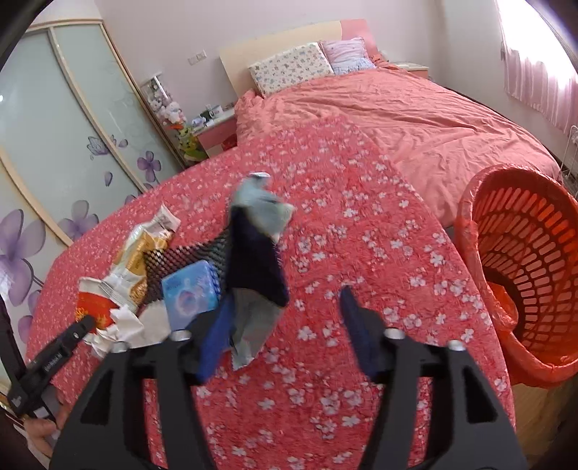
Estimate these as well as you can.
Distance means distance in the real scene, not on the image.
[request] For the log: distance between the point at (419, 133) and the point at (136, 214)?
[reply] About 0.923 metres.
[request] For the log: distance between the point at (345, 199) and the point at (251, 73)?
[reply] About 1.871 metres.
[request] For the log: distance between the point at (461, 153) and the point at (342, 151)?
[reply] About 0.563 metres.
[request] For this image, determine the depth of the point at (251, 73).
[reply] 1.485 metres or so.
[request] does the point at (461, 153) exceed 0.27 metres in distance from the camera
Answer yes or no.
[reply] Yes
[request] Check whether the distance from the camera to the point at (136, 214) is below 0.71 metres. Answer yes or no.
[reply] Yes
